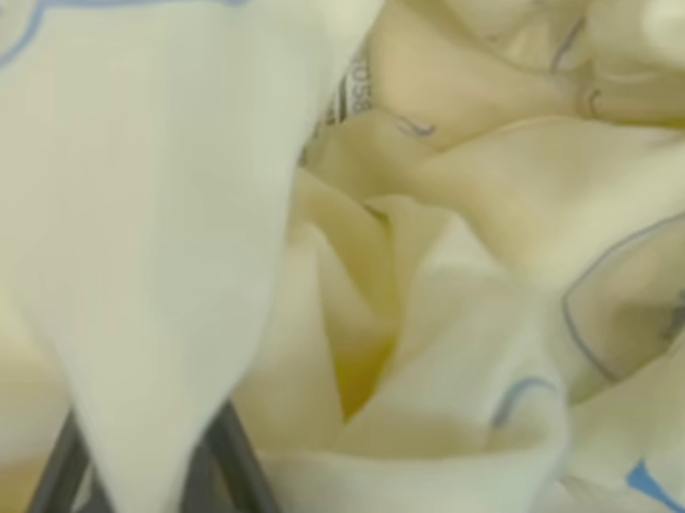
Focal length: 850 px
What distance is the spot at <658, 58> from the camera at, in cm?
14.8

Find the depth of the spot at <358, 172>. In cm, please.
16.3

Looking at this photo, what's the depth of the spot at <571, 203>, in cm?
14.7

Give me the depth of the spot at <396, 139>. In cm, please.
16.3

